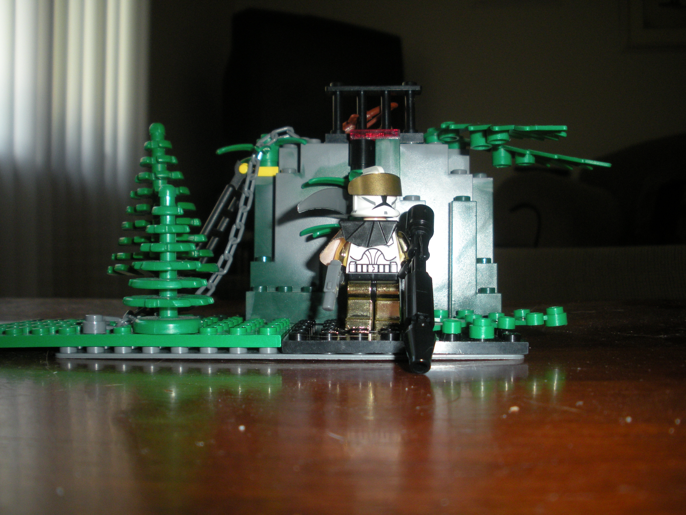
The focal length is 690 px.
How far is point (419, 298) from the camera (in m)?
0.176
